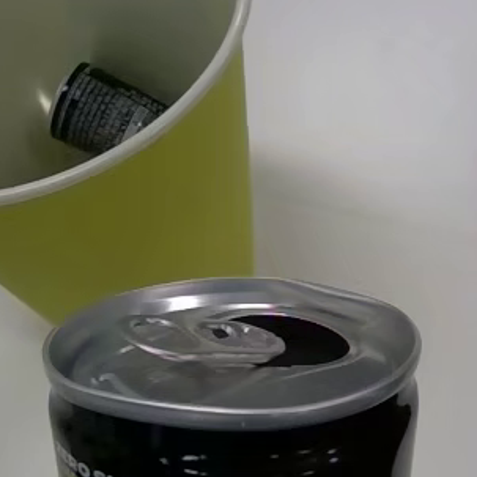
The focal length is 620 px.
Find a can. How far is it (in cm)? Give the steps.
Pixel: (90, 109)
Edge pixels: (84, 150), (122, 81)
Size in the image = √((122 - 84)² + (150 - 81)²) = 79 px
Physical size ≈ 4.9 cm
Depth = focal length · physical size / size in the image = 620 · 4.9 / 79 = 38.5 cm
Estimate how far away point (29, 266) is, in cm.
28.0
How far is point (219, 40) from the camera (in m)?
0.332
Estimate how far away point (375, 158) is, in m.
0.487
